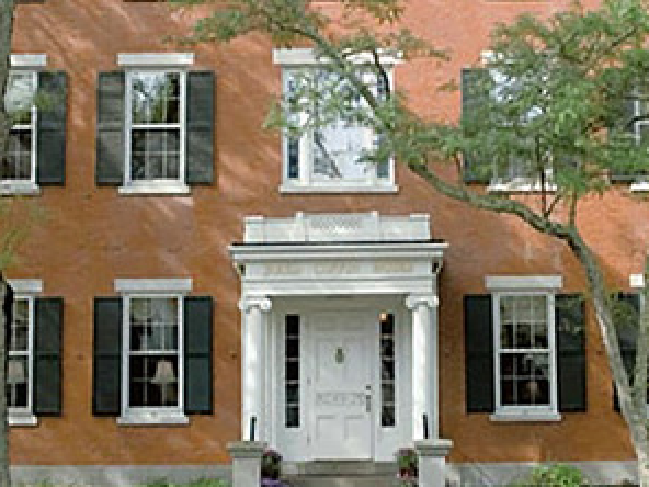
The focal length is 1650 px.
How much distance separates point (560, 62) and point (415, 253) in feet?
19.0

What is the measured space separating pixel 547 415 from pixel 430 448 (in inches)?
197

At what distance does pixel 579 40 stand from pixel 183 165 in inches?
338

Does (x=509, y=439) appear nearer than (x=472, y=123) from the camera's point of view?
No

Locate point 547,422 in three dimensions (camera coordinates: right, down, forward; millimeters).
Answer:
(3313, 2650, 24824)

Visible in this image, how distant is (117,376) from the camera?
25009 millimetres

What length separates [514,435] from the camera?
24.8 metres

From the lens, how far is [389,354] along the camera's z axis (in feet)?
83.1

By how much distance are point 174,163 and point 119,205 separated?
1.06 meters

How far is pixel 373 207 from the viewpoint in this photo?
25109 millimetres

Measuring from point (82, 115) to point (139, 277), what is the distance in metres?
2.66

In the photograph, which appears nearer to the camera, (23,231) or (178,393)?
(23,231)

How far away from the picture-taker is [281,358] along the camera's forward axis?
25227mm

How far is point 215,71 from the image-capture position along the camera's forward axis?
25.4m

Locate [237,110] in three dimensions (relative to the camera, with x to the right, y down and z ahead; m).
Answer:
(-1.33, -2.04, 25.38)

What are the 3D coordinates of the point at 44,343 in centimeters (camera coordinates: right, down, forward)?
(-422, 150, 2516)

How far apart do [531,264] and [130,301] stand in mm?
6110

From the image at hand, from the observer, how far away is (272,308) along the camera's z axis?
24846mm

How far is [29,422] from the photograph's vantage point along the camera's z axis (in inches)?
984

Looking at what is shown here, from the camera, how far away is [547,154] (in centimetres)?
1849

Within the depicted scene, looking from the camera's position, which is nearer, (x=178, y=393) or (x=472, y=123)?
(x=472, y=123)
